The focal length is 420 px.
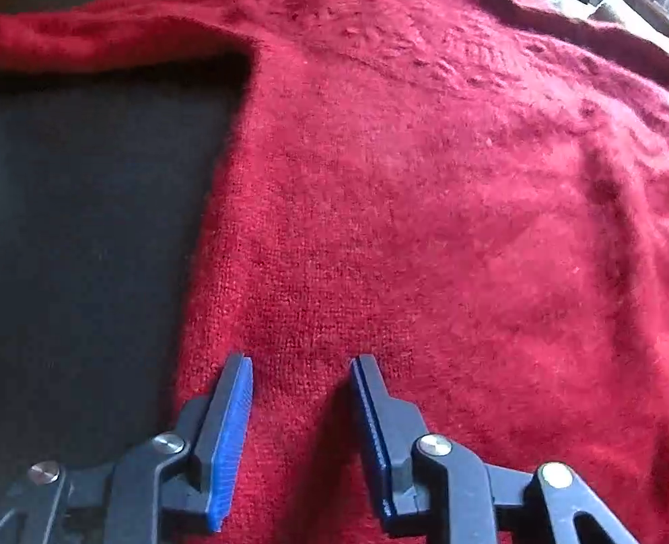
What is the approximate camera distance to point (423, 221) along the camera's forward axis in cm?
17.1

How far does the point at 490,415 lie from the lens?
132 millimetres

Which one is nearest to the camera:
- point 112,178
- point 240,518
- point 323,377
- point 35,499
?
point 35,499

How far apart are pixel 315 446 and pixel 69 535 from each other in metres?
0.080

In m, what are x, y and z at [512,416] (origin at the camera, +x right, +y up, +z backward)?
(0.064, -0.052, -0.132)

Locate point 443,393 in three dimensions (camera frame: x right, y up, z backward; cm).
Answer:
(3.8, -4.2, -13.7)

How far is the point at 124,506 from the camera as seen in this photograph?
2.45 inches

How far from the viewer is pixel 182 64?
216 mm

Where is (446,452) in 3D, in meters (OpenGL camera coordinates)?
(0.026, -0.040, -0.084)

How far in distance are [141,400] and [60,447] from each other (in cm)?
3.7

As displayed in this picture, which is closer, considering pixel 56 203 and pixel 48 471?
pixel 48 471

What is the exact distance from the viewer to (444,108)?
0.697 feet

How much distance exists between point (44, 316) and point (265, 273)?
0.298 feet

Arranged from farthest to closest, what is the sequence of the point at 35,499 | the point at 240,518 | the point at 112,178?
the point at 112,178 → the point at 240,518 → the point at 35,499

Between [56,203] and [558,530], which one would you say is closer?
[558,530]

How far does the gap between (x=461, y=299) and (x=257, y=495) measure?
10.2 cm

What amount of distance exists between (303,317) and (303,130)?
94 mm

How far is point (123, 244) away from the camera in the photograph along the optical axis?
152mm

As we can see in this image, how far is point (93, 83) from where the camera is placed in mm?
200

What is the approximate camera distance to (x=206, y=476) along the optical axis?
77 millimetres

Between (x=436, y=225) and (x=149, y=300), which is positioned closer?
(x=149, y=300)

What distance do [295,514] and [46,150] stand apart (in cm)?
20.6

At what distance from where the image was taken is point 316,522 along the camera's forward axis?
0.111 meters
